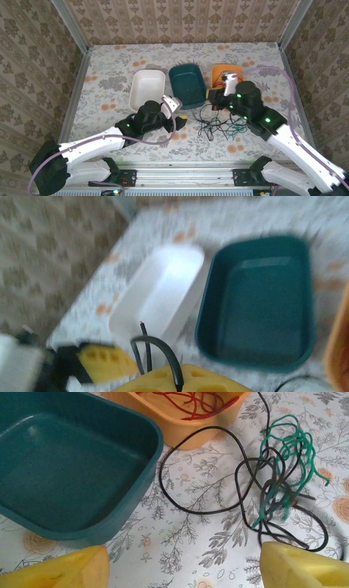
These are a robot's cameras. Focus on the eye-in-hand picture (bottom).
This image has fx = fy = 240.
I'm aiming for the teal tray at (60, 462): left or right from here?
Left
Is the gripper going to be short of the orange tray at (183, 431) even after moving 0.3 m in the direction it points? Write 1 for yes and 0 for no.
0
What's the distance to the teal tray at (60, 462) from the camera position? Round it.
0.31 m
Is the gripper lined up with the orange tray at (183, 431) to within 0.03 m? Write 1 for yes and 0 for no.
1
